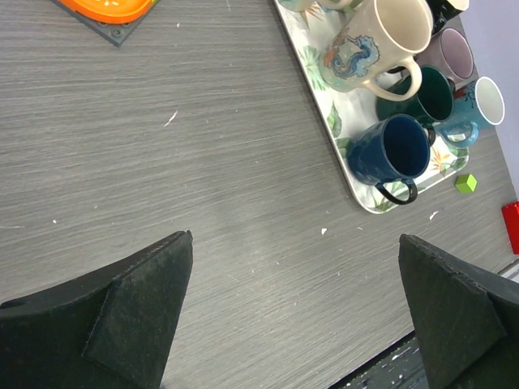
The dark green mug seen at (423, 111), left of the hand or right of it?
Right.
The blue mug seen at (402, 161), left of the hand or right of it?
Right.
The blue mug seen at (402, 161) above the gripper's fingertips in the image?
Yes.
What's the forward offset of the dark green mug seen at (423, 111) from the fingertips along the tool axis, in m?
~0.327 m.
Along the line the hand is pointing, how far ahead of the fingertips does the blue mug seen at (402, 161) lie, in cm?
~28.1 cm.
